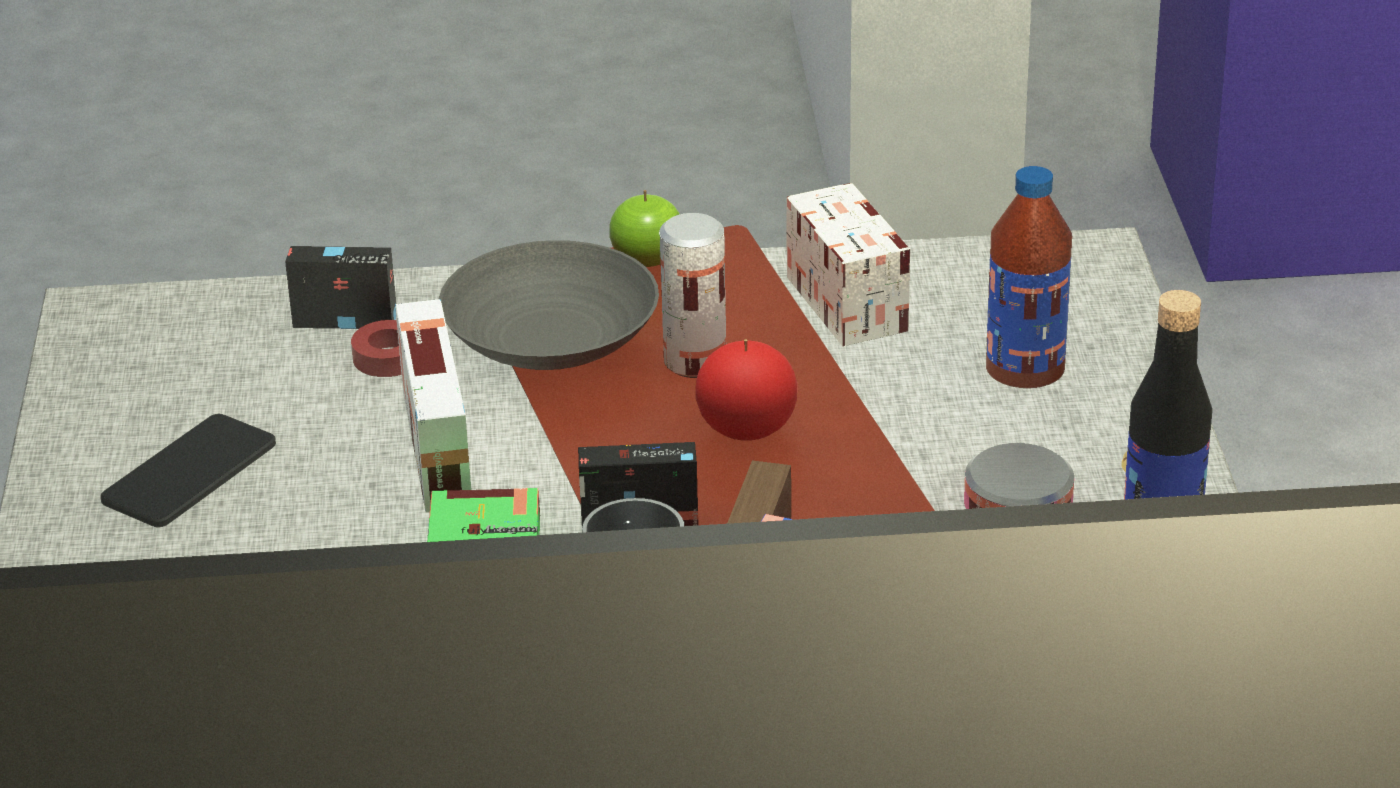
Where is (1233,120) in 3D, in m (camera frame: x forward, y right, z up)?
(4.089, 0.734, 0.376)

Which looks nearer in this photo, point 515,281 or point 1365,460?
point 515,281

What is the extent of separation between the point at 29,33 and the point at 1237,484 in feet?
7.429

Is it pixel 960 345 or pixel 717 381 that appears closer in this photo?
pixel 717 381

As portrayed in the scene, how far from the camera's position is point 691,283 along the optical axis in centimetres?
244.2

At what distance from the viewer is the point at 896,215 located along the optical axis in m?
4.231

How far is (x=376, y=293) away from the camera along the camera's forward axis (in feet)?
8.378

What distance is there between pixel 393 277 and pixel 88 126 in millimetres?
2260

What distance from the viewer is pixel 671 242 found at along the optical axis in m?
2.428

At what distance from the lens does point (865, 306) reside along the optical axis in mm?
2522

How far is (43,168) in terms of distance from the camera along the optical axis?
4585 millimetres

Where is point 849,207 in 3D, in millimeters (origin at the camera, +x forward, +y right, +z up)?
(2566, 129, 161)

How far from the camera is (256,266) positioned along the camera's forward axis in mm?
4327

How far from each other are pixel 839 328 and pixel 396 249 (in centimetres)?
191.9

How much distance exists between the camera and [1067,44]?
4.861 meters

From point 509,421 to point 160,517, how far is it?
0.300 metres

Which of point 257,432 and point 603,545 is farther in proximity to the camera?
point 257,432
